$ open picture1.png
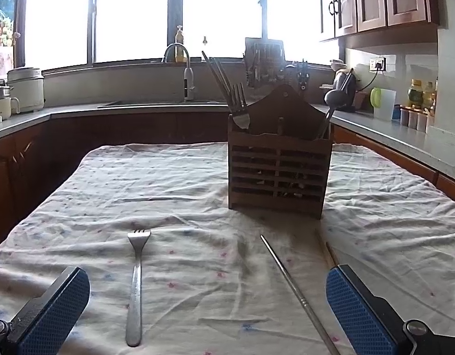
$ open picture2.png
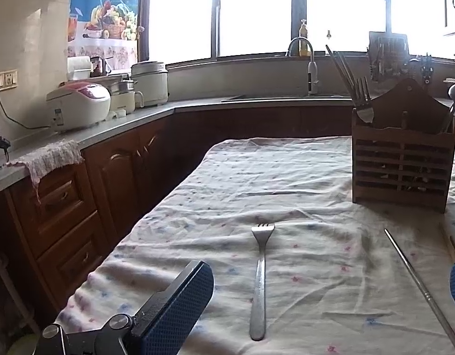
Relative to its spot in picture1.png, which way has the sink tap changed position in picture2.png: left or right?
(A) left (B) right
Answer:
(B) right
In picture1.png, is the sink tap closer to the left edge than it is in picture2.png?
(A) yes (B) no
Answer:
(A) yes
